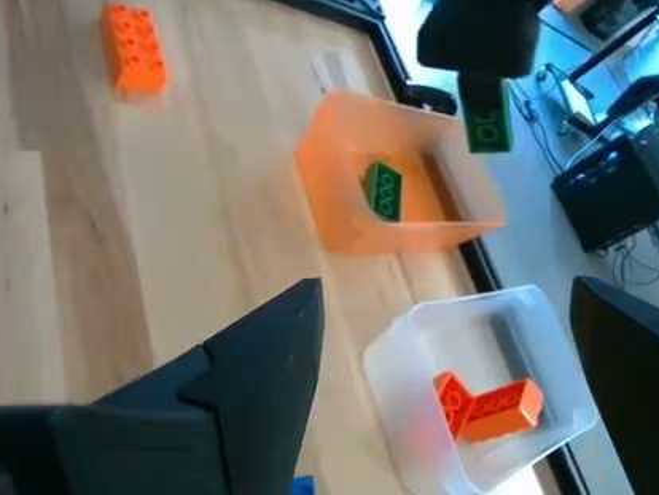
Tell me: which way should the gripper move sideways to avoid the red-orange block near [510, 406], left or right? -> Left
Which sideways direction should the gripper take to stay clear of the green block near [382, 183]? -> Right
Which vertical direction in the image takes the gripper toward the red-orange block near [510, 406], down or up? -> Down
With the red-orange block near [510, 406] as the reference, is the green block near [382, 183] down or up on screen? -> Up
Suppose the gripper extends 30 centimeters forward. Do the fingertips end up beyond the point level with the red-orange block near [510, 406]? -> Yes
